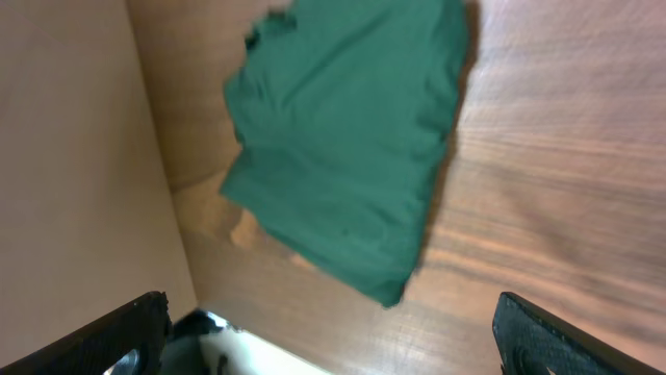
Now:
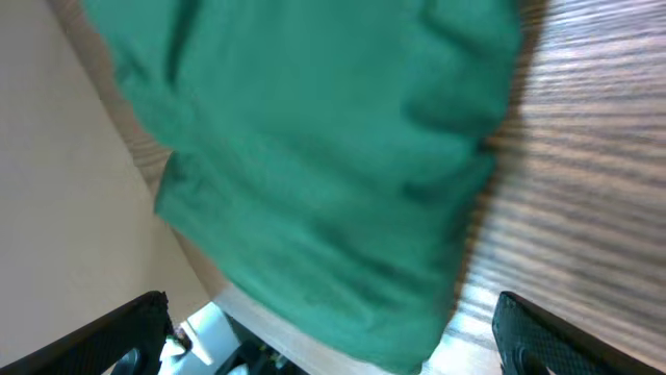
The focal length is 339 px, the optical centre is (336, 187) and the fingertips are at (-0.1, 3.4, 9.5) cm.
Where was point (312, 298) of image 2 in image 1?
[347, 230]
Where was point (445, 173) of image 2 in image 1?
[427, 148]
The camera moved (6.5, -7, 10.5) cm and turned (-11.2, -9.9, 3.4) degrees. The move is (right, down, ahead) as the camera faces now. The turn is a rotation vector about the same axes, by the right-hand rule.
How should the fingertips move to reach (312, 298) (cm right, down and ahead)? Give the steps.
Same point in image 1: (347, 230)
Lens distortion: small
Corrected for the turn = (347, 230) rotated by (11.2, 9.9, -3.4) degrees = (407, 161)
Parallax in y = 161 − 298 = -137 px
Pixels from centre = 161 − 187 = -26 px
Depth = (focal length × move down − pixels from centre × move ahead) ÷ parallax = (339 × (-7) − (-26) × 10.5) ÷ (-137) = (-2373 − (-273)) ÷ (-137) = -2100 ÷ (-137) = 15.3 cm
Right of the camera = (x − centre x) × depth ÷ focal length = (312 − 336) × 15.3 ÷ 339 = -1.1 cm
Down from the camera = (y − centre y) × depth ÷ focal length = (298 − 187) × 15.3 ÷ 339 = 5.0 cm
From the fingertips = (right, down, depth) − fingertips = (-1.1, 5.0, 15.3) − (-0.1, 3.4, 9.5) = (-1.0, 1.6, 5.8) cm
Is that point where the fingertips would close? no
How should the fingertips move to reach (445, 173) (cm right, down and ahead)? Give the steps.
Same point in image 1: (427, 148)
Lens distortion: small
Corrected for the turn = (427, 148) rotated by (11.2, 9.9, -3.4) degrees = (495, 65)
Parallax in y = 65 − 173 = -108 px
Pixels from centre = 65 − 187 = -122 px
Depth = (focal length × move down − pixels from centre × move ahead) ÷ parallax = (339 × (-7) − (-122) × 10.5) ÷ (-108) = (-2373 − (-1281)) ÷ (-108) = -1092 ÷ (-108) = 10.1 cm
Right of the camera = (x − centre x) × depth ÷ focal length = (445 − 336) × 10.1 ÷ 339 = 3.2 cm
Down from the camera = (y − centre y) × depth ÷ focal length = (173 − 187) × 10.1 ÷ 339 = -0.4 cm
From the fingertips = (right, down, depth) − fingertips = (3.2, -0.4, 10.1) − (-0.1, 3.4, 9.5) = (3.3, -3.8, 0.6) cm
Is that point where the fingertips would close? no
